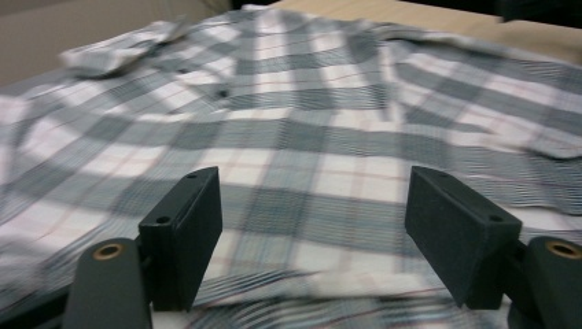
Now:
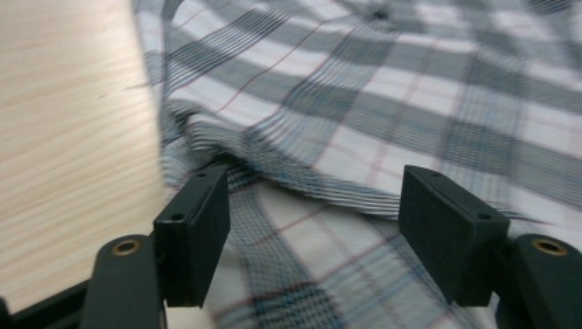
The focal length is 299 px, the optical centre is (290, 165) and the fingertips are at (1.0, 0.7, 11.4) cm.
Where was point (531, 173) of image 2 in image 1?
[317, 224]
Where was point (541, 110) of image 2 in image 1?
[334, 160]
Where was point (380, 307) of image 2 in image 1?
out of view
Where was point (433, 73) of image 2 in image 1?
[250, 145]
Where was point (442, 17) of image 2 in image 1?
[275, 83]
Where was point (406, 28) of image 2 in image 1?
[241, 102]
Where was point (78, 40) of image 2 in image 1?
out of view
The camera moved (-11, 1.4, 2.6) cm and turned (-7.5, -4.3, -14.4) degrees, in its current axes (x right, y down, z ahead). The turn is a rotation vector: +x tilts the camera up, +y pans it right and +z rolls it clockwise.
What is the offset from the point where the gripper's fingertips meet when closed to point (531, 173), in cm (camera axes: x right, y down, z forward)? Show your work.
In image 1: (317, 224)
Lens distortion: small
Corrected for the turn = (317, 224) rotated by (7.5, 4.3, 14.4) degrees = (328, 192)
Parallax in x = 328 − 531 = -203 px
Pixels from centre = 328 − 290 = 38 px
Depth = (focal length × move right − pixels from centre × move ahead) ÷ parallax = (299 × (-11) − 38 × 2.6) ÷ (-203) = (-3289 − 98.8) ÷ (-203) = -3387.8 ÷ (-203) = 16.7 cm
Right of the camera ≈ 13.7 cm
Down from the camera ≈ 0.5 cm
From the fingertips = (right, down, depth) − fingertips = (13.7, 0.5, 16.7) − (1.0, 0.7, 11.4) = (12.7, -0.2, 5.3) cm
Would closing now pinch that exact spot? no
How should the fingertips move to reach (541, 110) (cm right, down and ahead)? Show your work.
In image 1: (334, 160)
Lens distortion: small
Corrected for the turn = (334, 160) rotated by (7.5, 4.3, 14.4) degrees = (362, 135)
Parallax in x = 362 − 541 = -179 px
Pixels from centre = 362 − 290 = 72 px
Depth = (focal length × move right − pixels from centre × move ahead) ÷ parallax = (299 × (-11) − 72 × 2.6) ÷ (-179) = (-3289 − 187.2) ÷ (-179) = -3476.2 ÷ (-179) = 19.4 cm
Right of the camera ≈ 16.5 cm
Down from the camera ≈ -3.6 cm
From the fingertips = (right, down, depth) − fingertips = (16.5, -3.6, 19.4) − (1.0, 0.7, 11.4) = (15.5, -4.3, 8.0) cm
Would closing now pinch that exact spot? no
